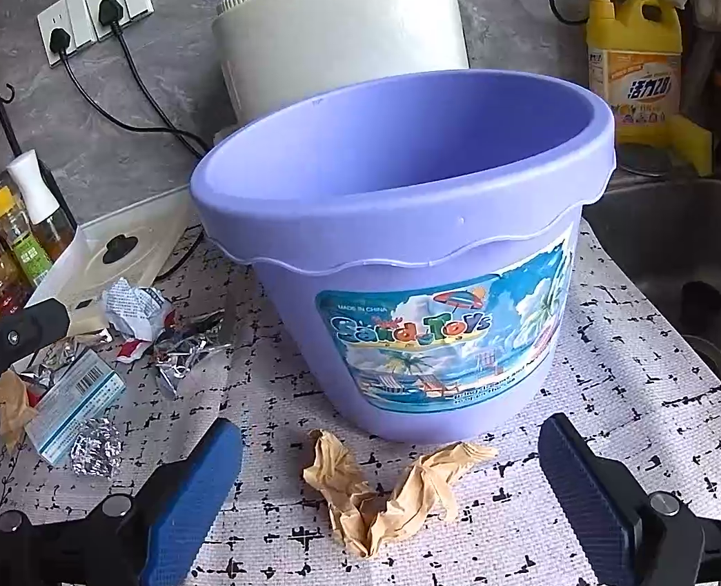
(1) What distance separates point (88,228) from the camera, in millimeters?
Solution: Around 566 millimeters.
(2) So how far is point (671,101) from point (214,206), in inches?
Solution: Around 22.9 inches, point to point.
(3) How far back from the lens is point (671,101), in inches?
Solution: Roughly 16.1 inches from the viewpoint.
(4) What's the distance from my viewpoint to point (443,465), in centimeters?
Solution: That's 19.3 centimeters.
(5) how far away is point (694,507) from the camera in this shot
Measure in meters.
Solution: Maybe 0.144 meters.
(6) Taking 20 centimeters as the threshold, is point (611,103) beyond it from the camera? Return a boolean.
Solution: true
